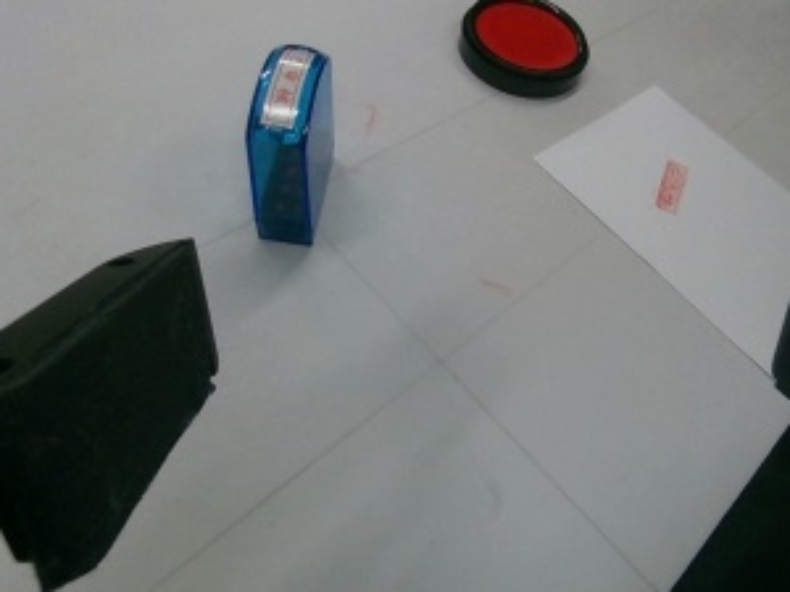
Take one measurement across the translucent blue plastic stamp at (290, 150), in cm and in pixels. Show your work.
Real span ~ 6.7 cm
Edge pixels: (290, 46), (290, 240)
Span in the image = 240 - 46 = 194 px
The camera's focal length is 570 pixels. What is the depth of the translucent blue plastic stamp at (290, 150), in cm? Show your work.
Depth = focal length * real span / span in the image = 570 * 6.7 / 194 = 19.7 cm
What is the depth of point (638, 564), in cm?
18.1
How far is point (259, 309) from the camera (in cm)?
20.1
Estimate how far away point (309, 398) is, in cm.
18.8
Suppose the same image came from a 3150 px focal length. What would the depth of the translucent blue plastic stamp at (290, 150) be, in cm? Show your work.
Depth = focal length * real span / span in the image = 3150 * 6.7 / 194 = 108.8 cm
